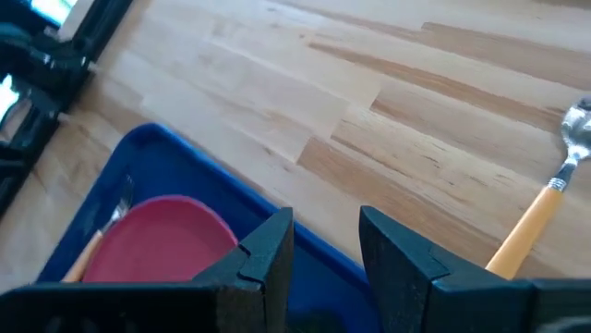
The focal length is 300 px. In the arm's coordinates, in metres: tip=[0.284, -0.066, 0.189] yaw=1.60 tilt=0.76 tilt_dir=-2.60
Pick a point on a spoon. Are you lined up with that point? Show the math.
Spoon: at (503, 265)
Spot straight below the gripper: (402, 239)
Gap right in the image ≈ 0.078 m
Gap up in the image ≈ -0.022 m
Image right, in the arm's axes = (cos(yaw), sin(yaw)) = (cos(1.60), sin(1.60)) = (-0.029, 1.000)
Image up, in the arm's axes = (-sin(yaw), cos(yaw)) = (-1.000, -0.029)
Move = gap right × image right + gap up × image up = 0.078 × (-0.029, 1.000) + (-0.022) × (-1.000, -0.029) = (0.020, 0.079) m
Target = tip + move = (0.284, -0.066) + (0.020, 0.079) = (0.304, 0.013) m
Distance to move = √(0.020² + 0.079²) = 0.081 m
Lined up (within 0.02 m)? 0.081 ≥ 0.02, so no
